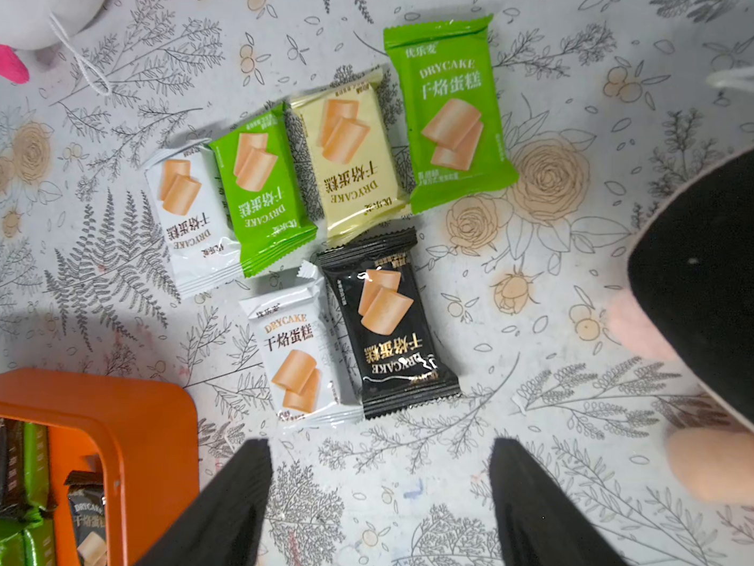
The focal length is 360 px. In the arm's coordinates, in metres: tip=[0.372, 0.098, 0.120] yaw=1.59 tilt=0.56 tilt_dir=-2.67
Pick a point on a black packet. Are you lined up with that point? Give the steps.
Black packet: pixel (404, 377)
Spot straight below the gripper: (429, 368)
Gap right in the picture: about -0.012 m
Gap up in the picture: about -0.006 m
Picture right, in the arm's axes = (cos(yaw), sin(yaw)) = (cos(1.59), sin(1.59)) = (-0.019, 1.000)
Picture up, in the arm's axes = (-sin(yaw), cos(yaw)) = (-1.000, -0.019)
Move = gap right * picture right + gap up * picture up = -0.012 * (-0.019, 1.000) + (-0.006) * (-1.000, -0.019) = (0.006, -0.012) m
New position = tip + move = (0.372, 0.098) + (0.006, -0.012) = (0.378, 0.086) m
Length of the move = sqrt(0.006^2 + (-0.012)^2) = 0.013 m
Lined up (within 0.02 m)? 0.013 < 0.02, so yes
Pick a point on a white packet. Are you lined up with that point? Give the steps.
White packet: pixel (308, 379)
Spot straight below the gripper: (429, 368)
Gap right in the picture: about -0.066 m
Gap up in the picture: about -0.011 m
Picture right, in the arm's axes = (cos(yaw), sin(yaw)) = (cos(1.59), sin(1.59)) = (-0.019, 1.000)
Picture up, in the arm's axes = (-sin(yaw), cos(yaw)) = (-1.000, -0.019)
Move = gap right * picture right + gap up * picture up = -0.066 * (-0.019, 1.000) + (-0.011) * (-1.000, -0.019) = (0.012, -0.066) m
New position = tip + move = (0.372, 0.098) + (0.012, -0.066) = (0.384, 0.032) m
Length of the move = sqrt(0.012^2 + (-0.066)^2) = 0.067 m
Lined up (within 0.02 m)? 0.067 >= 0.02, so no
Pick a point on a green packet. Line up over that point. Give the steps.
Green packet: pixel (440, 57)
Spot straight below the gripper: (429, 368)
Gap right in the picture: about 0.008 m
Gap up in the picture: about 0.142 m
Picture right, in the arm's axes = (cos(yaw), sin(yaw)) = (cos(1.59), sin(1.59)) = (-0.019, 1.000)
Picture up, in the arm's axes = (-sin(yaw), cos(yaw)) = (-1.000, -0.019)
Move = gap right * picture right + gap up * picture up = 0.008 * (-0.019, 1.000) + 0.142 * (-1.000, -0.019) = (-0.142, 0.005) m
New position = tip + move = (0.372, 0.098) + (-0.142, 0.005) = (0.230, 0.103) m
Length of the move = sqrt((-0.142)^2 + 0.005^2) = 0.142 m
Already lined up (within 0.02 m)? 0.142 >= 0.02, so no
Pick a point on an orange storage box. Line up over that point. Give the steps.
Orange storage box: pixel (120, 419)
Spot straight below the gripper: (429, 368)
Gap right in the picture: about -0.166 m
Gap up in the picture: about -0.032 m
Picture right, in the arm's axes = (cos(yaw), sin(yaw)) = (cos(1.59), sin(1.59)) = (-0.019, 1.000)
Picture up, in the arm's axes = (-sin(yaw), cos(yaw)) = (-1.000, -0.019)
Move = gap right * picture right + gap up * picture up = -0.166 * (-0.019, 1.000) + (-0.032) * (-1.000, -0.019) = (0.035, -0.165) m
New position = tip + move = (0.372, 0.098) + (0.035, -0.165) = (0.407, -0.067) m
Length of the move = sqrt(0.035^2 + (-0.165)^2) = 0.169 m
Already lined up (within 0.02 m)? 0.169 >= 0.02, so no
